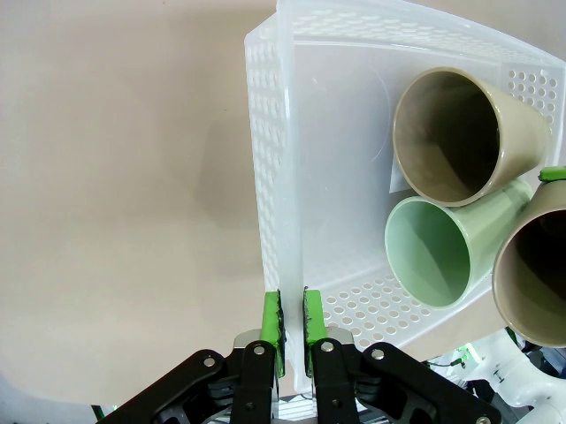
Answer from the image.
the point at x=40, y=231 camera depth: 22.0 cm
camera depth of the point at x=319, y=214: 22.5 cm
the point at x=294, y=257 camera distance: 12.8 cm
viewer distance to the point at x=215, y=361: 9.3 cm
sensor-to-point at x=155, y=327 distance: 28.9 cm
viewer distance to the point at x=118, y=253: 24.5 cm
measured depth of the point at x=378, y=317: 22.3 cm
